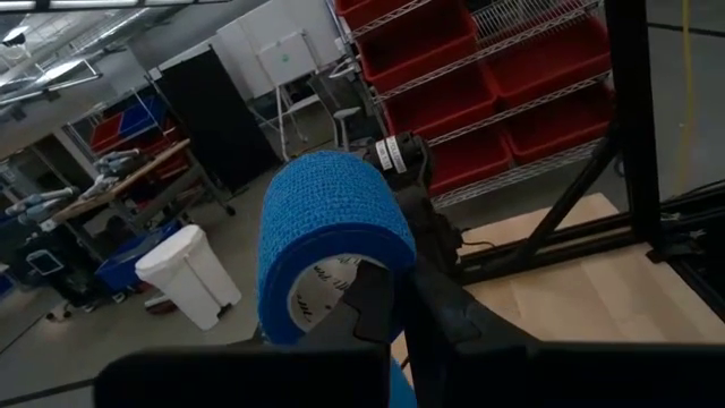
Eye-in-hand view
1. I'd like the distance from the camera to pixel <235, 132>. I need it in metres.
4.61 m.
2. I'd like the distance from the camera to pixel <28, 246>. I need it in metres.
3.18 m.
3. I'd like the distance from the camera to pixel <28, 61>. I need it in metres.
4.50 m.
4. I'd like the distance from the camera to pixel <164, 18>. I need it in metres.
4.81 m.
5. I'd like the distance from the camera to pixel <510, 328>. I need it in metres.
0.06 m.
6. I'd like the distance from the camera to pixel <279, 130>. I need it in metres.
5.02 m.
